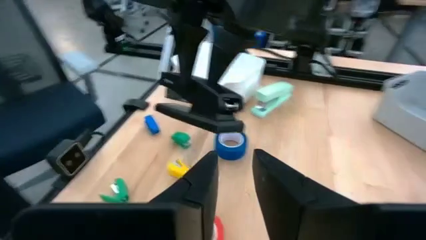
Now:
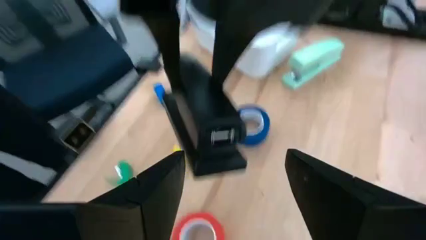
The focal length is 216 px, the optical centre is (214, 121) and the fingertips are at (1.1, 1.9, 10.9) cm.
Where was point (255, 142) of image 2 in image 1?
[238, 154]
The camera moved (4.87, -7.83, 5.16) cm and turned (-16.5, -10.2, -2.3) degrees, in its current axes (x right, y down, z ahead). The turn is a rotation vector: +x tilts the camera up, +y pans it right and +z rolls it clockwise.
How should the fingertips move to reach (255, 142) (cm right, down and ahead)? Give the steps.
In image 1: (238, 154)
Lens distortion: small
Without the rotation = (238, 154) rotated by (16.5, 10.2, 2.3) degrees = (278, 93)
Shift in y = 93 - 142 = -49 px
Pixels from centre = 93 - 121 = -28 px
Depth = (focal length * move down - pixels from centre * move ahead) / shift = (216 * (-7.83) - (-28) * 5.16) / (-49) = (-1691.28 - (-144.48)) / (-49) = -1546.8 / (-49) = 31.6 cm
Right of the camera = (x - centre x) * depth / focal length = (255 - 214) * 31.6 / 216 = 6.0 cm
Down from the camera = (y - centre y) * depth / focal length = (142 - 121) * 31.6 / 216 = 3.1 cm
Offset = (right, down, depth) - fingertips = (6.0, 3.1, 31.6) - (1.1, 1.9, 10.9) = (4.9, 1.2, 20.7) cm
If I closed now, would that point be between the fingertips? no
